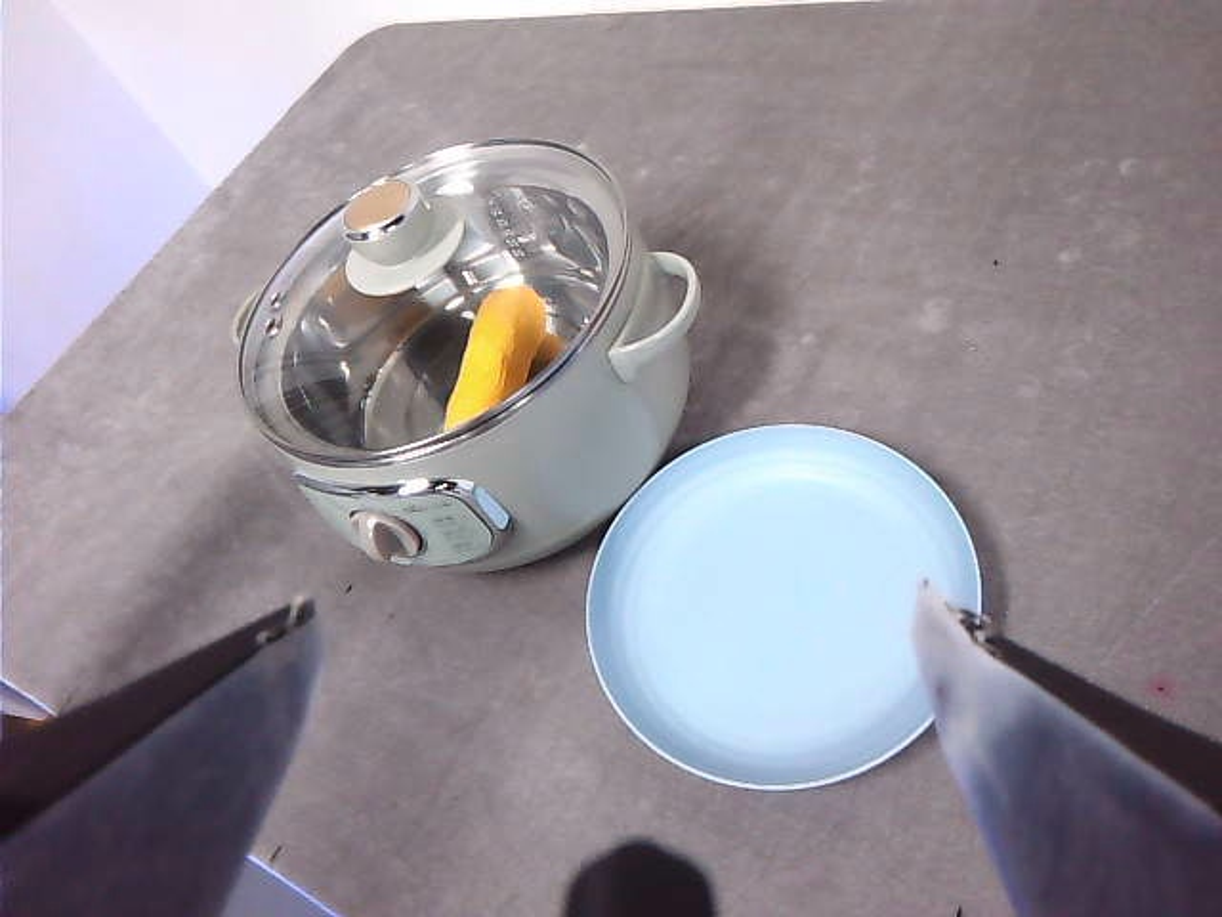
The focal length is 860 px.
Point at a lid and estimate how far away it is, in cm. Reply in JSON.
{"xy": [354, 339], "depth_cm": 54.7}
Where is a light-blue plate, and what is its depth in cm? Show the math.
Position in the image: (757, 574)
Endpoints: (705, 777), (850, 434)
Apparent span = sqrt((850 - 705)**2 + (777 - 434)**2) = 372 px
True span ~ 19.6 cm
Distance from the camera = focal length * true span / apparent span = 860 * 19.6 / 372 = 45.3 cm
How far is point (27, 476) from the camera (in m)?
0.733
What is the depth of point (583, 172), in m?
0.499
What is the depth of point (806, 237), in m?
0.599
